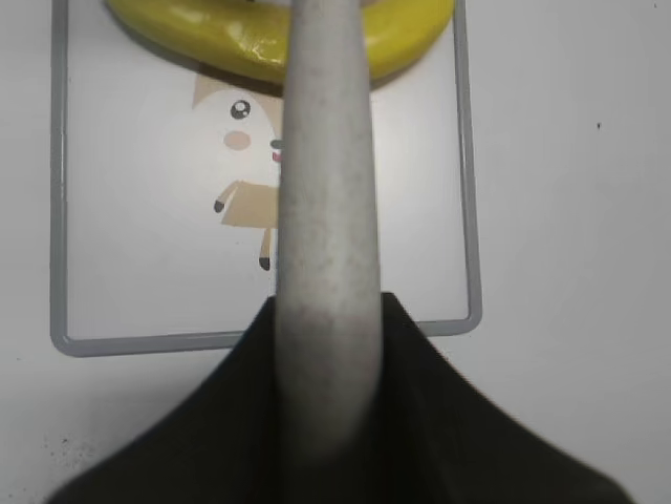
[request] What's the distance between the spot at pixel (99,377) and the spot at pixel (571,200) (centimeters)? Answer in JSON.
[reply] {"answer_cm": 27.2}
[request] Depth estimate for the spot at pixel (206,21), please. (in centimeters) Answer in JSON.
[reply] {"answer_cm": 25.0}
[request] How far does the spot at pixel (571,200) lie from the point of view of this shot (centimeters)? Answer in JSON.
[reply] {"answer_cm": 29.4}
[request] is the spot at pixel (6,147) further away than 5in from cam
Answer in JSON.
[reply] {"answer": true}
